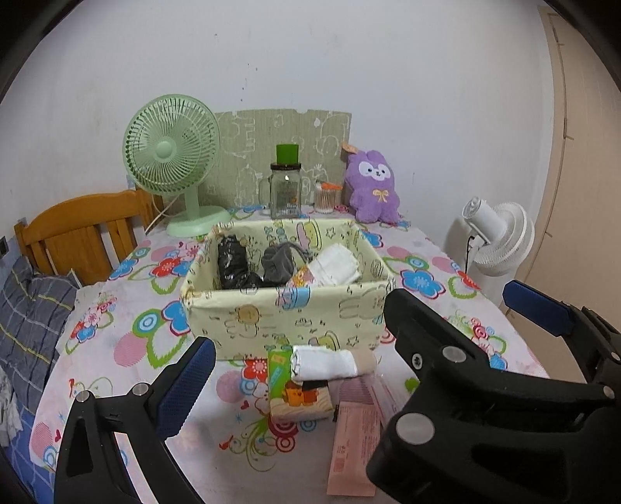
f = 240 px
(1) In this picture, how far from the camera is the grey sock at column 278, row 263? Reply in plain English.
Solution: It's roughly 287 millimeters from the lens.
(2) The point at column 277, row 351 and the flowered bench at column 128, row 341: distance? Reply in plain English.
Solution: approx 210 millimeters
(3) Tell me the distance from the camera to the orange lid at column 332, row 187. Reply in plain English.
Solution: Estimated at 569 millimeters.
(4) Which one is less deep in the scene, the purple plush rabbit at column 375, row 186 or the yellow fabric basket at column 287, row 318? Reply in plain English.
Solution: The yellow fabric basket.
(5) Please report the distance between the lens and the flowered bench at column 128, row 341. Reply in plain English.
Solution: Close to 238 millimeters.
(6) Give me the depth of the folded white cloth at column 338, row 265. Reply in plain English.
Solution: Looks like 289 millimeters.
